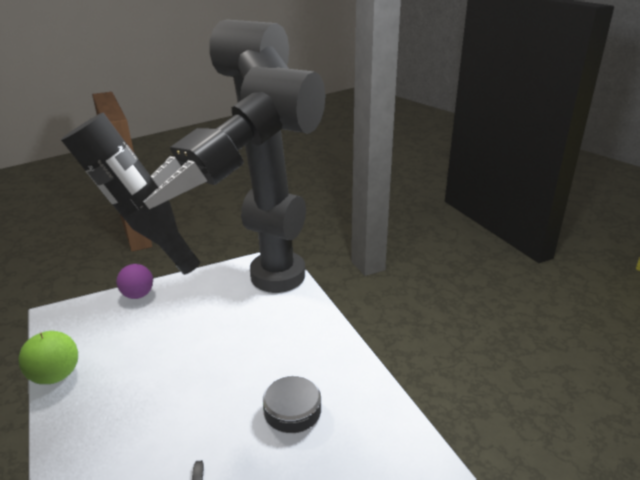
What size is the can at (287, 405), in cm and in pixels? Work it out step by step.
Actual size ≈ 8.2 cm
Edges: (263, 405), (321, 405)
Size in the image = 321 − 263 = 58 px
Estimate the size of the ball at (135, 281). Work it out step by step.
Actual size ≈ 6.2 cm
Edges: (117, 281), (152, 281)
Size in the image = 152 − 117 = 35 px
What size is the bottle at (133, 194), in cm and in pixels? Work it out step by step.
Actual size ≈ 23.2 cm
Edges: (81, 125), (190, 271)
Size in the image = √((190 − 81)² + (271 − 125)²) = 182 px
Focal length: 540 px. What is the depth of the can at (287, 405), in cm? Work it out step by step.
Distance = focal length × actual size / size in the image = 540 × 8.2 / 58 = 76.3 cm
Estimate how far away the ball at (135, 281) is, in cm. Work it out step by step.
Distance = focal length × actual size / size in the image = 540 × 6.2 / 35 = 95.7 cm
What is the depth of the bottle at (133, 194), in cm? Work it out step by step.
Distance = focal length × actual size / size in the image = 540 × 23.2 / 182 = 68.8 cm
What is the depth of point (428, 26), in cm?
425.8
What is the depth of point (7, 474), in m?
1.519
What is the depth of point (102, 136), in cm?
64.4
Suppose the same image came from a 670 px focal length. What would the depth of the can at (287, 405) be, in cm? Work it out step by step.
Distance = focal length × actual size / size in the image = 670 × 8.2 / 58 = 94.7 cm
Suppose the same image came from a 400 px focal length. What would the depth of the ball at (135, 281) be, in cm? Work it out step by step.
Distance = focal length × actual size / size in the image = 400 × 6.2 / 35 = 70.9 cm
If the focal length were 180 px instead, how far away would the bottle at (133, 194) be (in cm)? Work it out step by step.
Distance = focal length × actual size / size in the image = 180 × 23.2 / 182 = 22.9 cm
